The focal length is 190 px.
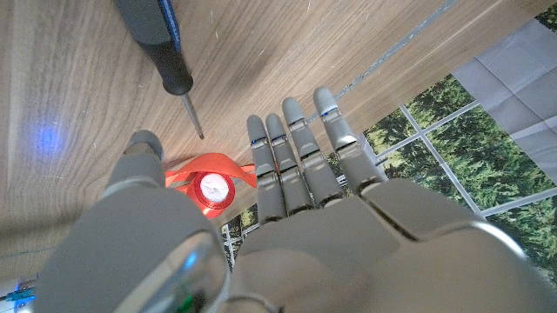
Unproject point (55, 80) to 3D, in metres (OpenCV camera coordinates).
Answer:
(-0.188, -0.064, 0.167)

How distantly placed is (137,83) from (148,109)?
3.6 cm

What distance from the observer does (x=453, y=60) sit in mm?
415

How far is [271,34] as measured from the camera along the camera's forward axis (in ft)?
0.679

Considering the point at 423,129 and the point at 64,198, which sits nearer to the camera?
the point at 64,198

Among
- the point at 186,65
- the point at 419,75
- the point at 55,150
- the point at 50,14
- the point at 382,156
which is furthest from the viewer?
the point at 382,156

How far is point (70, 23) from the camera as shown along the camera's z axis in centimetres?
14.1

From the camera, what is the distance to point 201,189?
36.2cm

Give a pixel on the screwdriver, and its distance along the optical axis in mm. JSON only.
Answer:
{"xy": [165, 52], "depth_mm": 151}

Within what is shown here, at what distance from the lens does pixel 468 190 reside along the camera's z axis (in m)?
0.424

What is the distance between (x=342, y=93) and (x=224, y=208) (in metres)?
0.302

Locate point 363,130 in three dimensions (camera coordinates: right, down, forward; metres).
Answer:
(0.260, -0.082, 0.564)

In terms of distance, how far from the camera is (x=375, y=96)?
1.376ft

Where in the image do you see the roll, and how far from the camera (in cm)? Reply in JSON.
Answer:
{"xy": [209, 184], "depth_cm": 37.0}

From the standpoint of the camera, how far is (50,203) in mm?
302

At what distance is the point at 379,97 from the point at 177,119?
407 millimetres

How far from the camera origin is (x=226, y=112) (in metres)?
0.281

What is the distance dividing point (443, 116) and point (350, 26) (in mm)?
390

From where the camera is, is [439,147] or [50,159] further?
[439,147]
